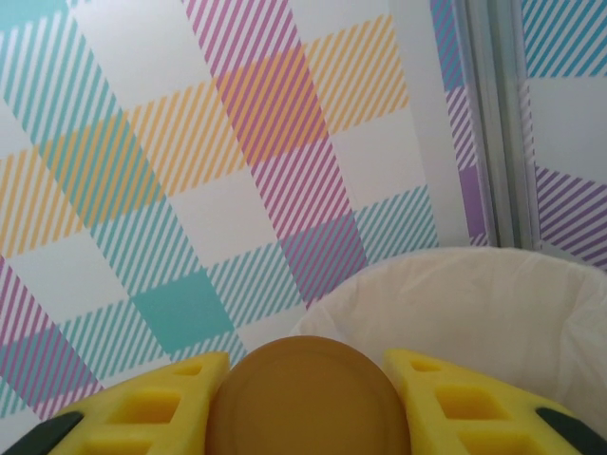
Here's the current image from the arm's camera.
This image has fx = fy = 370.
**Question:** How much larger is the depth of the surface at (x=204, y=251) than that of the surface at (x=84, y=42)?
**Answer:** 0.086 m.

**Question:** Is the surface at (x=485, y=234) more remote from the camera than the surface at (x=576, y=65)? Reply YES or NO.
**Answer:** YES.

**Question:** please estimate depth for the surface at (x=588, y=112)
**Answer:** 0.299 m.

**Question:** whether the surface at (x=432, y=288) is farther from the viewer than the surface at (x=566, y=441)
Reply YES or NO.
**Answer:** YES.

